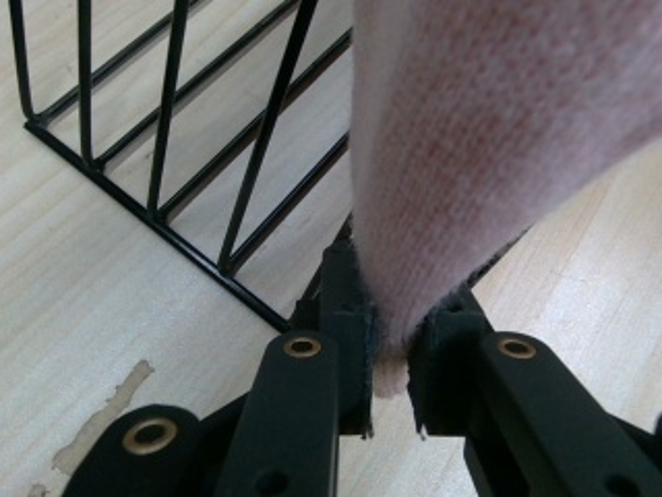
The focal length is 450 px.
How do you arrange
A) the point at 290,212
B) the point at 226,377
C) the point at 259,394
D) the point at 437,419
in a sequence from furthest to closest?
the point at 290,212 → the point at 226,377 → the point at 437,419 → the point at 259,394

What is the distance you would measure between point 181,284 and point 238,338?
28 mm

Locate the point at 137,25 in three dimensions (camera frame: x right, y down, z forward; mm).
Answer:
(-85, -98, 199)

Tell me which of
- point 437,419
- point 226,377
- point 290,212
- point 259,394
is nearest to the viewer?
point 259,394

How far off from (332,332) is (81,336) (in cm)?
11.1

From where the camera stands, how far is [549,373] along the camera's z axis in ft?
0.214

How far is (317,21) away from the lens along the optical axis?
0.208 m

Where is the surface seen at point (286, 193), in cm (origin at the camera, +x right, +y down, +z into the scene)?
(-1.7, -2.1, 17.7)

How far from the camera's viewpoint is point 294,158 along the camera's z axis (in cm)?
18.3

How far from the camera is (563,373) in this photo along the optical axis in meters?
0.065

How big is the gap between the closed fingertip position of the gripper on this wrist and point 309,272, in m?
0.057

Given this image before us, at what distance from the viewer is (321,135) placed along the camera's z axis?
18.7 centimetres

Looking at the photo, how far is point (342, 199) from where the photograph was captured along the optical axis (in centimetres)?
17.8

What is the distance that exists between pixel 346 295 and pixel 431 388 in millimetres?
23

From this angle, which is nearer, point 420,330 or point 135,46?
point 420,330

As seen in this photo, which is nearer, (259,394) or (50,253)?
(259,394)

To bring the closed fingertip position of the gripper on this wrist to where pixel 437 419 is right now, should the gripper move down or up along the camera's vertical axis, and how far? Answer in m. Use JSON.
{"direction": "down", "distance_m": 0.024}

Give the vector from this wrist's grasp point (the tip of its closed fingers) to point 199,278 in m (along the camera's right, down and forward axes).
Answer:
(-0.059, 0.003, 0.048)

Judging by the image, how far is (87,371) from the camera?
148 mm

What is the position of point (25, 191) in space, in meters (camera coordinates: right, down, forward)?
(-0.113, -0.021, 0.167)

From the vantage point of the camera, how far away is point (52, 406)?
14.4 centimetres

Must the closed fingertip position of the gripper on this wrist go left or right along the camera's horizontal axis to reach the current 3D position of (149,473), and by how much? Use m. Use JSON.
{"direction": "left", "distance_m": 0.033}

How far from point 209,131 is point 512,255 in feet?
0.430

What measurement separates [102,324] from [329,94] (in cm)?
12.7

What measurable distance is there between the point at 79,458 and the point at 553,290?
0.573 ft

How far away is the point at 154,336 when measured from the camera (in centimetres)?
15.4

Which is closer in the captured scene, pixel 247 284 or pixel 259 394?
pixel 259 394
